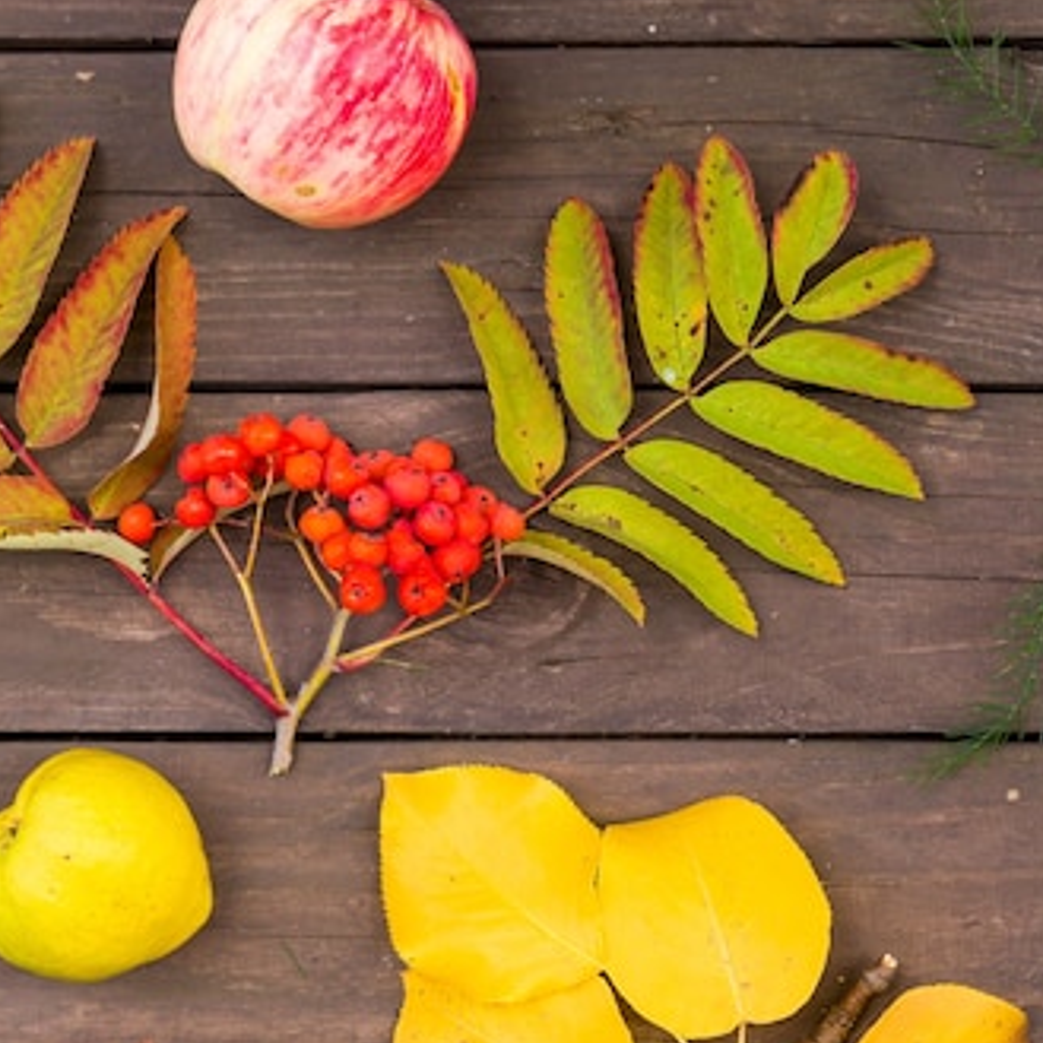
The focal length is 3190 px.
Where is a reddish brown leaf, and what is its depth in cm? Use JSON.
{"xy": [166, 385], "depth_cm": 71.3}
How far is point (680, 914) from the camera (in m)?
0.716
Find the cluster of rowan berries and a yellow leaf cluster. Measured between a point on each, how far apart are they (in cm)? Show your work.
Cluster of rowan berries: pixel (347, 508), depth ≈ 71.4 cm
Yellow leaf cluster: pixel (667, 955), depth ≈ 71.7 cm
Offset across the image ≈ 12.4 cm
Depth offset = 71.7 - 71.4 = 0.3 cm
Distance = √(offset across the image² + depth offset²) = √(12.4² + 0.3²) = 12.4 cm
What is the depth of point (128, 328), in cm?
72.3
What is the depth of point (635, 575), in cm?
73.3
